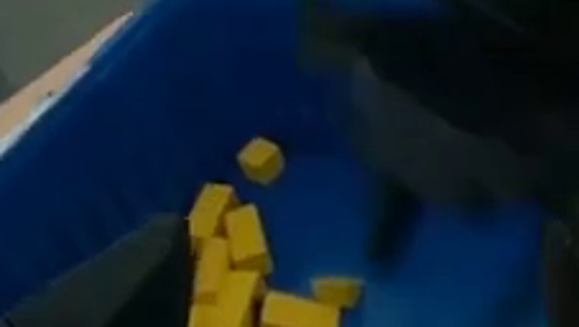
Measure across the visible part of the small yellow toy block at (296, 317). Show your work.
Real span ≈ 5.9 cm
Endpoints: (264, 311), (336, 326)
Span in pixels = √((336 − 264)² + (326 − 311)²) = 74 px
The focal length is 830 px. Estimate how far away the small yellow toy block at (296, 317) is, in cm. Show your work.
Depth = focal length × real span / span in pixels = 830 × 5.9 / 74 = 66.2 cm
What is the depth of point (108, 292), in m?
0.08
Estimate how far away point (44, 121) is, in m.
0.64
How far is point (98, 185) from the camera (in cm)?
68.9
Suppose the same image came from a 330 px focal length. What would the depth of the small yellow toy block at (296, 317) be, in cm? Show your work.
Depth = focal length × real span / span in pixels = 330 × 5.9 / 74 = 26.3 cm
